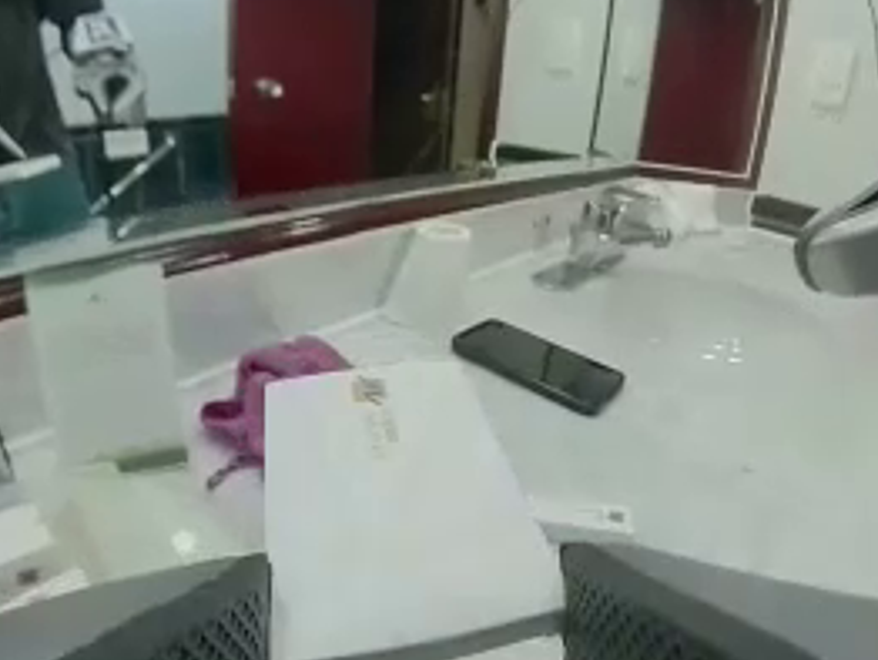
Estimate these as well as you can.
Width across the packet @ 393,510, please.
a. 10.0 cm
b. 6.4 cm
b.
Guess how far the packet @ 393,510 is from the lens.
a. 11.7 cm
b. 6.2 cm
a.
